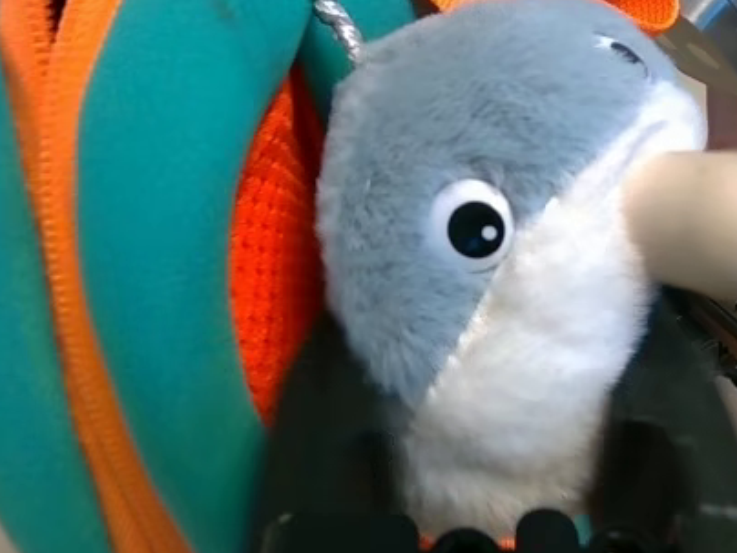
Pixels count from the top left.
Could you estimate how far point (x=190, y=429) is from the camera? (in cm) 9.9 cm.
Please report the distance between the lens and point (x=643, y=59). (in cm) 9.0 cm.
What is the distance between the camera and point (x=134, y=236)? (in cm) 9.4 cm.
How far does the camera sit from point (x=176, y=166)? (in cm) 9.5 cm.
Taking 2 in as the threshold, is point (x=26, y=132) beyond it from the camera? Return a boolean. True
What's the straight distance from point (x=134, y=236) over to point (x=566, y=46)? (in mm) 60 mm.
